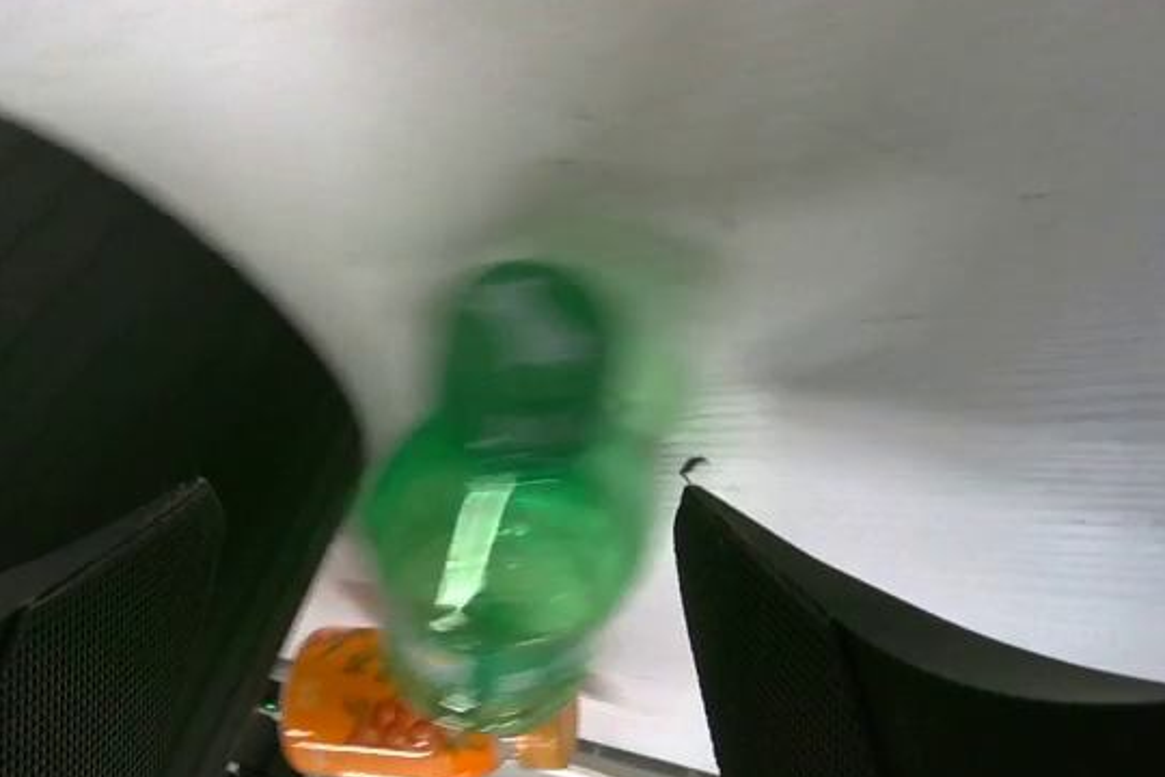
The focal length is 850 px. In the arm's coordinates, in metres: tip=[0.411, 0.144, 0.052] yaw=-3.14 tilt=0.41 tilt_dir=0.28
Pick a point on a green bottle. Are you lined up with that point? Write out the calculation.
Green bottle: at (508, 512)
Where the gripper would land: (470, 447)
Offset right in the image ≈ 0.011 m
Offset up in the image ≈ -0.005 m
Image right, in the arm's axes = (cos(yaw), sin(yaw)) = (cos(-3.14), sin(-3.14)) = (-1.000, -0.002)
Image up, in the arm's axes = (-sin(yaw), cos(yaw)) = (0.002, -1.000)
Move = offset right × image right + offset up × image up = 0.011 × (-1.000, -0.002) + (-0.005) × (0.002, -1.000) = (-0.011, 0.005) m
Target = tip + move = (0.411, 0.144) + (-0.011, 0.005) = (0.400, 0.149) m
Length of the move = √((-0.011)² + 0.005²) = 0.012 m
Lined up (within 0.02 m)? 0.012 < 0.02, so yes
